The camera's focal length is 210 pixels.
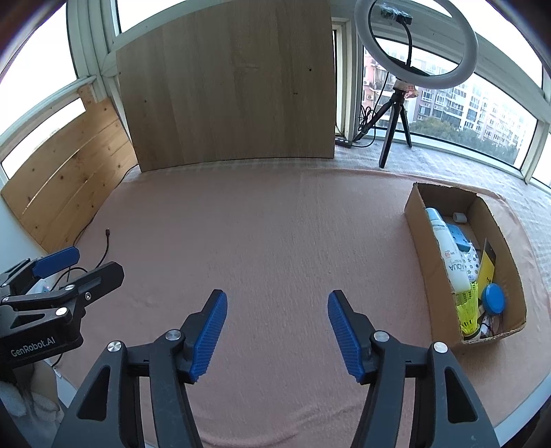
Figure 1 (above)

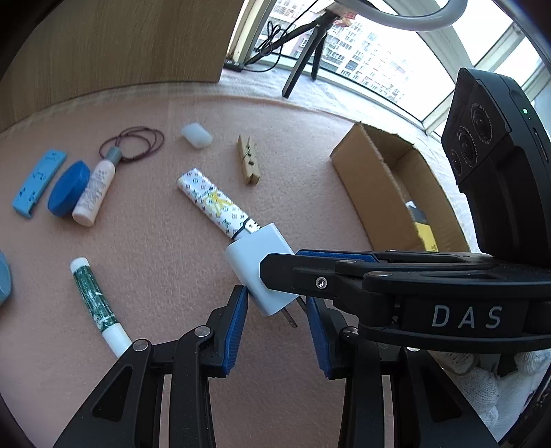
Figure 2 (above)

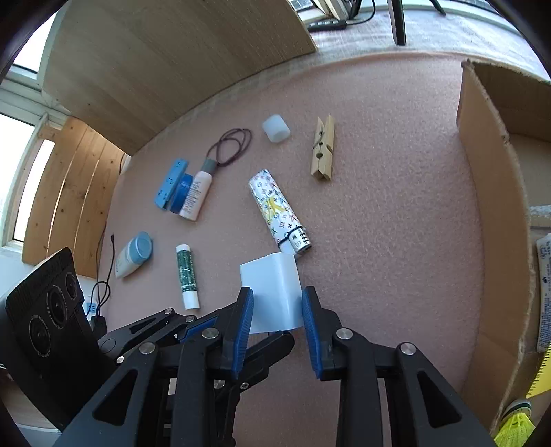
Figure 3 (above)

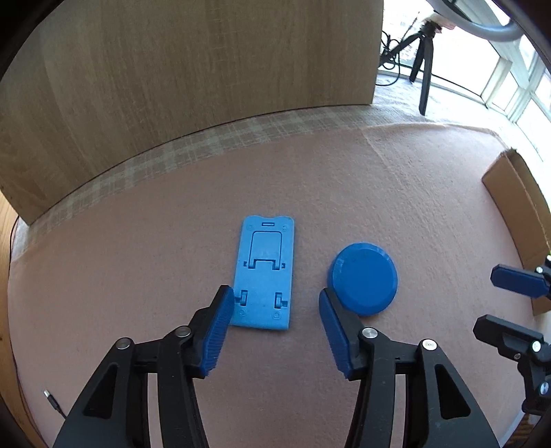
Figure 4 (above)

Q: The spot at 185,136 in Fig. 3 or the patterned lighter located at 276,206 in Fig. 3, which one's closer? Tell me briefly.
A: That's the patterned lighter located at 276,206 in Fig. 3.
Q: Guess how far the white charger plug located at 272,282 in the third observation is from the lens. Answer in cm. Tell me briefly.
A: It's roughly 12 cm from the lens.
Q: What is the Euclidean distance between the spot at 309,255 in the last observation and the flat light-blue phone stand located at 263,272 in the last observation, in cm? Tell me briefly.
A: That's roughly 3 cm.
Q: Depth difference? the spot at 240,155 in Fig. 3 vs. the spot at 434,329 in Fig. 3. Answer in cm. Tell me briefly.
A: Estimated 11 cm.
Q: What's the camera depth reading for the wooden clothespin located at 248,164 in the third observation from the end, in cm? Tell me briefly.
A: The depth is 18 cm.
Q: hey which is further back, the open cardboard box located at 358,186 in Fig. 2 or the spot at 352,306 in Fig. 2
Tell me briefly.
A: The open cardboard box located at 358,186 in Fig. 2 is the more distant one.
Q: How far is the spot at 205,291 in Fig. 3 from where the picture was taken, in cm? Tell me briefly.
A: 19 cm or so.
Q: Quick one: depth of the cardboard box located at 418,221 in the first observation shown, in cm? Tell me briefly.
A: Maybe 25 cm.
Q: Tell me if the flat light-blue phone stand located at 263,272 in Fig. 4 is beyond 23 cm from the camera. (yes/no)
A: no
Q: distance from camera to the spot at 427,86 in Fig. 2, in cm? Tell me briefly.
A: Depth: 51 cm.
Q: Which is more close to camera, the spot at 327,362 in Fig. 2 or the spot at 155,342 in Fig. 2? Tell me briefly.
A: Going with the spot at 327,362 in Fig. 2.
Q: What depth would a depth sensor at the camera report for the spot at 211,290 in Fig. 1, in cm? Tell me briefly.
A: Around 26 cm.
